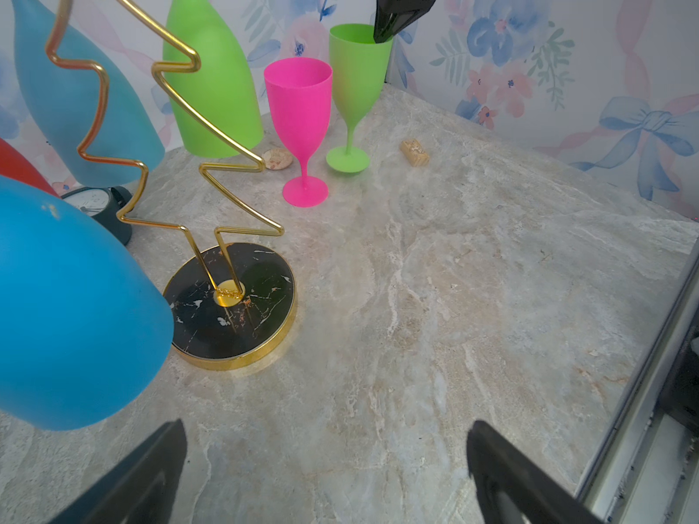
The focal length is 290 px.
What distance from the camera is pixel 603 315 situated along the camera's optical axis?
1.224 ft

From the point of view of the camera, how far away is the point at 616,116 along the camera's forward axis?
1.813 ft

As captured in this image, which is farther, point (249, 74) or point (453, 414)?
point (453, 414)

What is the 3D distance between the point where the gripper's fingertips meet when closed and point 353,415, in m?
0.21

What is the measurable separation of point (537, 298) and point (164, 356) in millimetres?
403

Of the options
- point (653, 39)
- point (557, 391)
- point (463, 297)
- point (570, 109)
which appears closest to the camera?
point (557, 391)

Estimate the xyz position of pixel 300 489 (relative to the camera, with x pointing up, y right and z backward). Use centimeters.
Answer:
(-18.0, -4.2, -24.1)

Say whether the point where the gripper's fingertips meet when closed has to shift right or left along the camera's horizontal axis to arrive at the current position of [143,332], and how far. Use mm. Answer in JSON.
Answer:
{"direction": "left", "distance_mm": 94}

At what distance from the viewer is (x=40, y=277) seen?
0.315 feet

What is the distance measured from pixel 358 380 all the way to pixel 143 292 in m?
0.22

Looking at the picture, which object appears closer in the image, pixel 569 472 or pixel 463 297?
pixel 569 472

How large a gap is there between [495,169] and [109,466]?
2.116 ft

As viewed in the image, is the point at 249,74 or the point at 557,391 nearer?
the point at 249,74

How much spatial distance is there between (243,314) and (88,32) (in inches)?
18.24

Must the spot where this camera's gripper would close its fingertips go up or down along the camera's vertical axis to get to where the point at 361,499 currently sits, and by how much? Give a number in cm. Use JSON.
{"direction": "down", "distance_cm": 13.2}

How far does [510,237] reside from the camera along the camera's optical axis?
444 mm

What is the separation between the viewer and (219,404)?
27.6cm

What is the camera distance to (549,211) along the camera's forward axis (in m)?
0.48

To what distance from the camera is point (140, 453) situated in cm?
7.2

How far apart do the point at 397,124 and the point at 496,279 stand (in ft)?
1.26

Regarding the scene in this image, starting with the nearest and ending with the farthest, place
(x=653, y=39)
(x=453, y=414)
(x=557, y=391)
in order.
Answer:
(x=453, y=414)
(x=557, y=391)
(x=653, y=39)

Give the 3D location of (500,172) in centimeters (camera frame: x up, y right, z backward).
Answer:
(14.6, 26.2, -54.3)

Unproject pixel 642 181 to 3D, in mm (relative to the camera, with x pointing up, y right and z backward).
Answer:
(131, 513, -568)

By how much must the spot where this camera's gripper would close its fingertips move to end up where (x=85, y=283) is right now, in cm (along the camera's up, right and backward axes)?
(4.5, -9.7, -1.6)

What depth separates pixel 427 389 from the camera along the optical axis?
30.2cm

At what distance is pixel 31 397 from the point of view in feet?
0.35

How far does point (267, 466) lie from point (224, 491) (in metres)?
0.04
